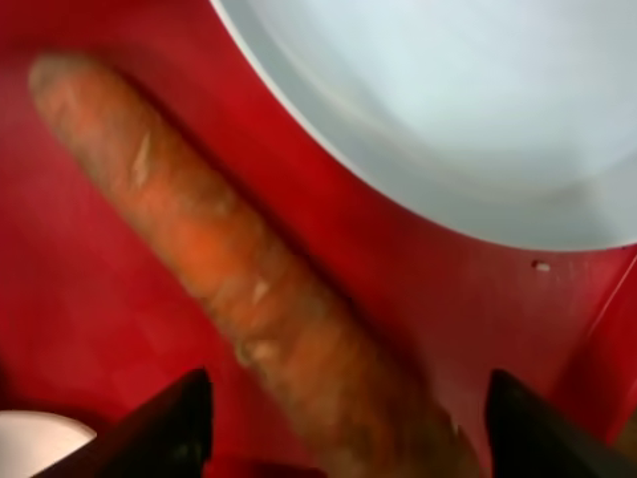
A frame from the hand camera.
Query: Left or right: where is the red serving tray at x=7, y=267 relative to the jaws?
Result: Left.
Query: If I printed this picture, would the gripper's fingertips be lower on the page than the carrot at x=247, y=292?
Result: Yes.
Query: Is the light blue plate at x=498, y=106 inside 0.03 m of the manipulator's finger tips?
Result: No.
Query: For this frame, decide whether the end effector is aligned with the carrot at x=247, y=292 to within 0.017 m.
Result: No.
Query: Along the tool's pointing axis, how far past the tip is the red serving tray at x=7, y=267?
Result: ~0.013 m.
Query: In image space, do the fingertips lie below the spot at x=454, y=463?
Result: No.
